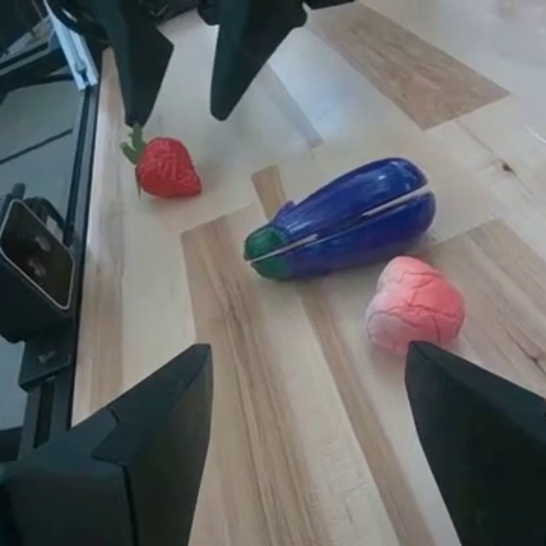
[request] Dragging the strawberry seen at (x=166, y=175) to the right in the image: toward the centre or away from the centre?
[reply] toward the centre
[request] Would a small rightward step of the gripper, as seen by the wrist camera, shrink its side-to-side gap to the strawberry seen at (x=166, y=175)?
[reply] no
[request] Which side of the photo is the purple-blue eggplant on, left or right?
[reply] right
[request] Going by the picture, should the purple-blue eggplant be shifted right or left to make it more off-centre?
[reply] right
[request] If the strawberry seen at (x=166, y=175) and the purple-blue eggplant were towed in a line straight toward the camera, would the strawberry seen at (x=166, y=175) be in front?
[reply] no
[request] To get the strawberry seen at (x=166, y=175) sharp after focusing on the purple-blue eggplant, would the focus have to move closer in?
[reply] no
